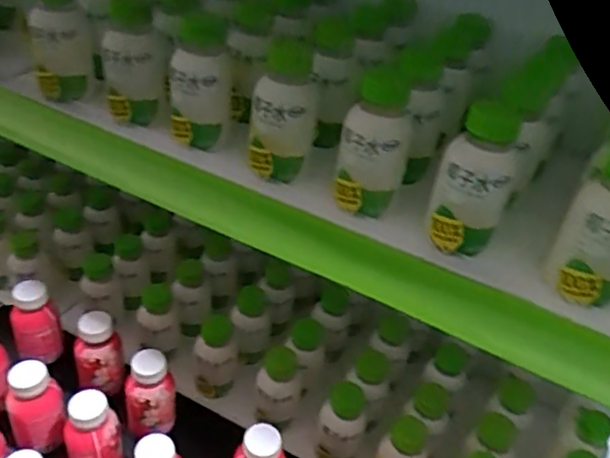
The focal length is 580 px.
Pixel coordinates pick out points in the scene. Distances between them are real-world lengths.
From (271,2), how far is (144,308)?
1.462ft

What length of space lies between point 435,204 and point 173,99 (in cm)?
27.5

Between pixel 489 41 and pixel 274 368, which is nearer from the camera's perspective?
pixel 489 41

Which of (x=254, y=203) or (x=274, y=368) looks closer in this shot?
(x=254, y=203)

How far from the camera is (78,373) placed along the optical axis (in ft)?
2.469

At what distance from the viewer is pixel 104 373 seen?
2.476 ft

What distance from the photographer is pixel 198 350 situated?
802mm

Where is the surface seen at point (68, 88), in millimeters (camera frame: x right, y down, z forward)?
(-269, -160, 662)

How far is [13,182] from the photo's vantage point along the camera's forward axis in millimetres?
1105

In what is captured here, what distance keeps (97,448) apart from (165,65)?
1.385ft

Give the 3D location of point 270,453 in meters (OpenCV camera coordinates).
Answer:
(-0.038, 0.246, 0.638)

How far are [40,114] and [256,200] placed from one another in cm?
27.2

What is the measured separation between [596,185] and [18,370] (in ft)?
2.043

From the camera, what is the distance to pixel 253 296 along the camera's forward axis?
2.800 ft

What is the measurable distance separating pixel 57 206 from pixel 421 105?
0.730m

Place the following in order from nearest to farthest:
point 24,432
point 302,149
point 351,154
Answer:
point 351,154 < point 302,149 < point 24,432

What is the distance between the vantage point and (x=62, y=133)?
0.587 meters

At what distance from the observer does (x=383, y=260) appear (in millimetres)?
546

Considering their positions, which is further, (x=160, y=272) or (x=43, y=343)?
(x=160, y=272)

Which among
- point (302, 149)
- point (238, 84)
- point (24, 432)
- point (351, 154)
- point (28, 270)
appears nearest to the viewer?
point (351, 154)

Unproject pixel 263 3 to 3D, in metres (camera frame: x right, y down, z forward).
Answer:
(-0.052, -0.280, 0.722)

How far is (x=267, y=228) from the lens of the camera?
0.589 m

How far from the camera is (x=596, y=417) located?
73.9 cm
